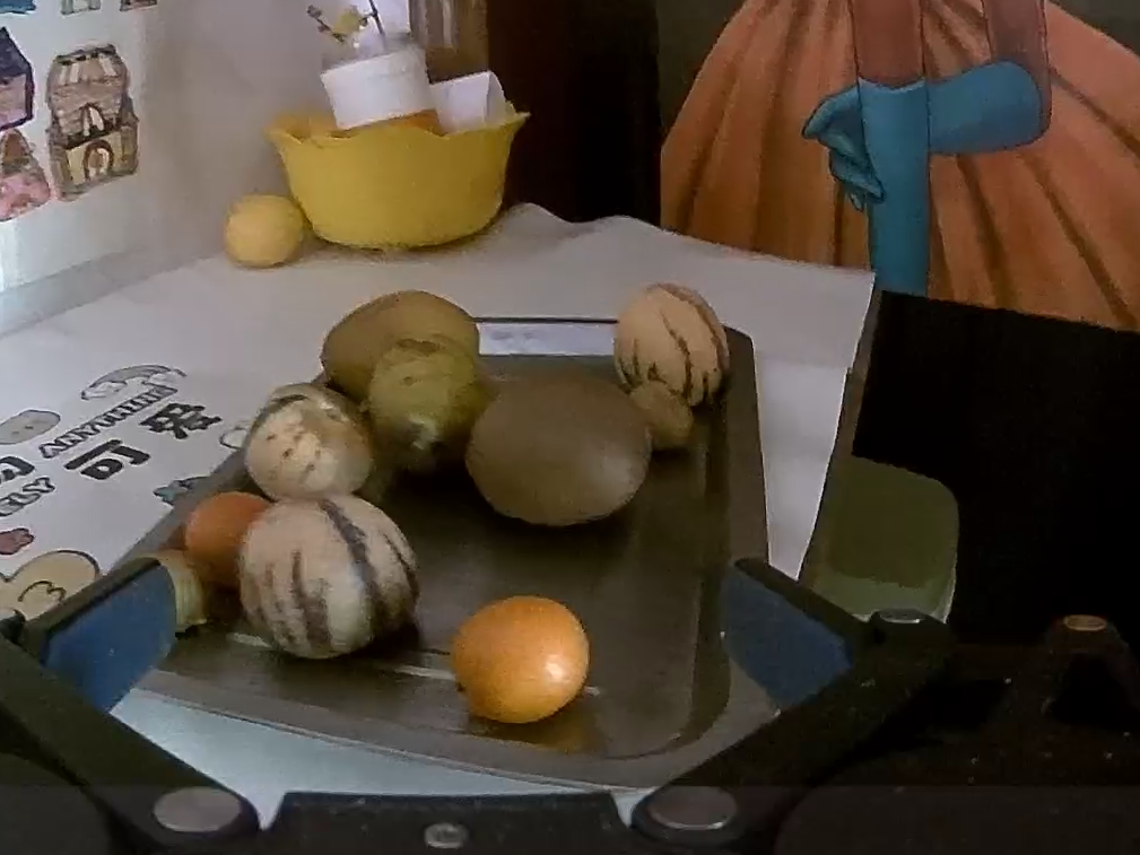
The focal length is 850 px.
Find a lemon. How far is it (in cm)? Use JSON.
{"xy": [266, 229], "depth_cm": 63.1}
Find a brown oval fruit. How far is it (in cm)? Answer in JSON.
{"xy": [557, 450], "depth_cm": 28.4}
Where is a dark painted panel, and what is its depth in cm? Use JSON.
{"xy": [947, 37], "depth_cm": 68.6}
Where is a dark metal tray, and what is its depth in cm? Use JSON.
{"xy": [664, 670], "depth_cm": 22.2}
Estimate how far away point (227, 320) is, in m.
0.541
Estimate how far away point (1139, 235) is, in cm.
63.9
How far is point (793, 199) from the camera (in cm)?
83.8
